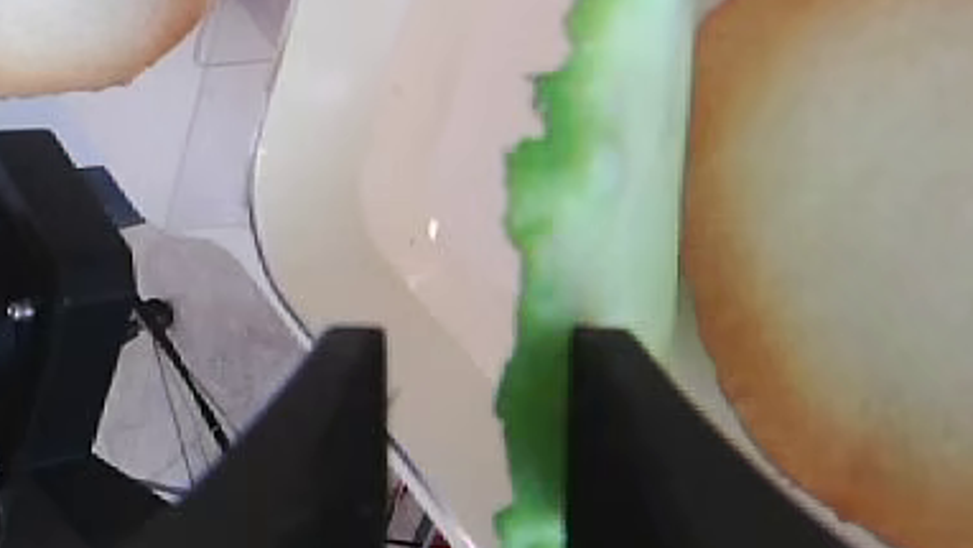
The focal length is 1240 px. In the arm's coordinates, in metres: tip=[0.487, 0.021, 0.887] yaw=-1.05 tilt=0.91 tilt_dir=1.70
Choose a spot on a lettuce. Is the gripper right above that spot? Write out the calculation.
Lettuce: pixel (612, 169)
Spot straight below the gripper: (912, 310)
Offset right in the image ≈ 0.006 m (measured parallel to the ground, though from here the point appears left of the landing spot)
Offset up in the image ≈ 0.023 m
Image right, in the arm's axes = (cos(yaw), sin(yaw)) = (cos(-1.05), sin(-1.05)) = (0.498, -0.867)
Image up, in the arm's axes = (-sin(yaw), cos(yaw)) = (0.867, 0.498)
Move = offset right * image right + offset up * image up = 0.006 * (0.498, -0.867) + 0.023 * (0.867, 0.498) = (0.023, 0.006) m
Goal = tip + move = (0.487, 0.021) + (0.023, 0.006) = (0.510, 0.027) m
Length of the move = sqrt(0.023^2 + 0.006^2) = 0.024 m
Lined up (within 0.02 m)? 0.024 >= 0.02, so no
